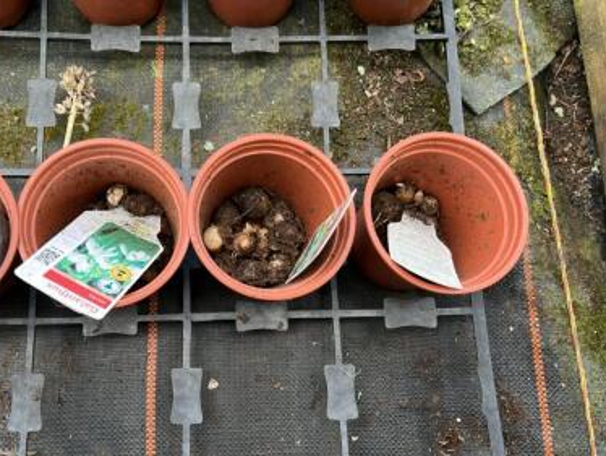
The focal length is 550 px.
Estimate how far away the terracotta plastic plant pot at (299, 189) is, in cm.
44.3
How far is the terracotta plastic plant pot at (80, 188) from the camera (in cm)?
43.9
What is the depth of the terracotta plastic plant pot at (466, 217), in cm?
45.4
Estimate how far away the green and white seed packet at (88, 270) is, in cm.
41.6
